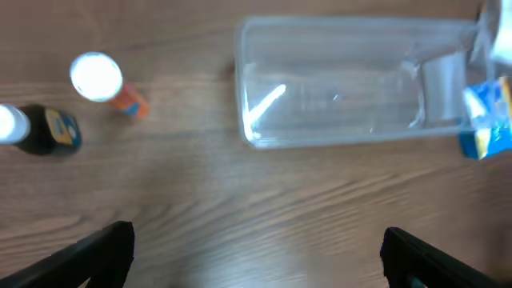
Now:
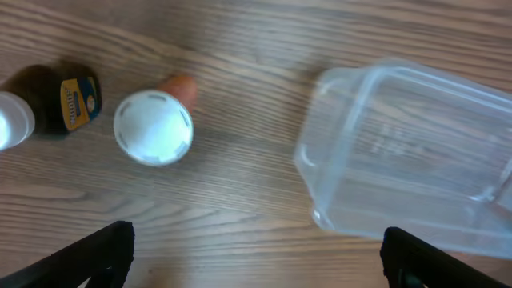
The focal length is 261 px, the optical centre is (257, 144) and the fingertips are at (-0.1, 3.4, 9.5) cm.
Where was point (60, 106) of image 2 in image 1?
[47, 123]
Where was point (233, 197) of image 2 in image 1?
[205, 185]
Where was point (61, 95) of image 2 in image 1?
[46, 117]
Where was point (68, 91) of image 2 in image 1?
[52, 117]
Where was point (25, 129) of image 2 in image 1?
[23, 124]
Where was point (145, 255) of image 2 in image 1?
[145, 265]
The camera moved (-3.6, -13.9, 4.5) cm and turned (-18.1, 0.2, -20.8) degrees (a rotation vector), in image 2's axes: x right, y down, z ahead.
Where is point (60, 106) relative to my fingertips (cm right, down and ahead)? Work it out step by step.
Same point in image 1: (47, 123)
Lens distortion: small
Corrected for the turn = (47, 123) rotated by (18.1, -0.2, 20.8) degrees = (58, -51)
Parallax in y = -51 - 106 = -157 px
Pixels from centre = -51 - 144 = -195 px
Depth = (focal length * move down - pixels from centre * move ahead) / parallax = (261 * (-13.9) - (-195) * 4.5) / (-157) = (-3627.9 - (-877.5)) / (-157) = -2750.4 / (-157) = 17.5 cm
Right of the camera ≈ -13.4 cm
Down from the camera ≈ -2.7 cm
Offset = (right, down, depth) - fingertips = (-13.4, -2.7, 17.5) - (-0.1, 3.4, 9.5) = (-13.3, -6.1, 8.0) cm
Would closing now pinch that exact spot? no
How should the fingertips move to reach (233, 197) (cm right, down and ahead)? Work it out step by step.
Same point in image 1: (205, 185)
Lens distortion: small
Corrected for the turn = (205, 185) rotated by (18.1, -0.2, 20.8) degrees = (207, 82)
Parallax in y = 82 - 197 = -115 px
Pixels from centre = 82 - 144 = -62 px
Depth = (focal length * move down - pixels from centre * move ahead) / parallax = (261 * (-13.9) - (-62) * 4.5) / (-115) = (-3627.9 - (-279)) / (-115) = -3348.9 / (-115) = 29.1 cm
Right of the camera = (x - centre x) * depth / focal length = (233 - 257) * 29.1 / 261 = -2.7 cm
Down from the camera = (y - centre y) * depth / focal length = (197 - 144) * 29.1 / 261 = 5.9 cm
Offset = (right, down, depth) - fingertips = (-2.7, 5.9, 29.1) - (-0.1, 3.4, 9.5) = (-2.6, 2.5, 19.6) cm
Would closing now pinch that exact spot? no
